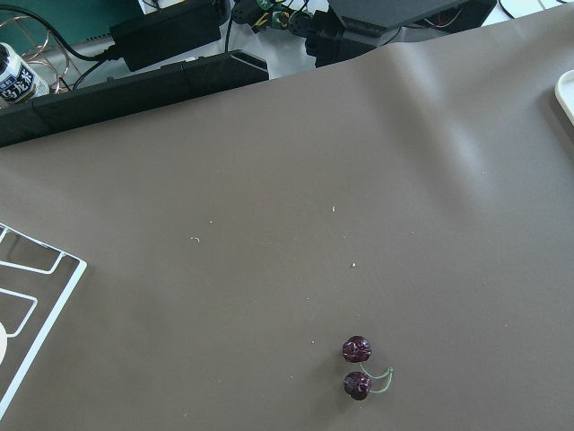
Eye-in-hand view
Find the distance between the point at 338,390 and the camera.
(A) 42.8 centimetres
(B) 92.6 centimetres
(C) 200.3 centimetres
A
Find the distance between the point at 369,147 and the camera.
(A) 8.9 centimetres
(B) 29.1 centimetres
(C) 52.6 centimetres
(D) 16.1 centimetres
C
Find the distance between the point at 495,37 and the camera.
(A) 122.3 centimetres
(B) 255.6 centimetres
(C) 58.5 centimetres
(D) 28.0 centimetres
C
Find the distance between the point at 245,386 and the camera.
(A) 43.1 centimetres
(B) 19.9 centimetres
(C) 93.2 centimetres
A
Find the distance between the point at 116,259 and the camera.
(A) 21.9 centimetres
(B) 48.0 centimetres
B
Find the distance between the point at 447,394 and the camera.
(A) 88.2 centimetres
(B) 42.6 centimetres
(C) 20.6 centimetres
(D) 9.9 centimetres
B
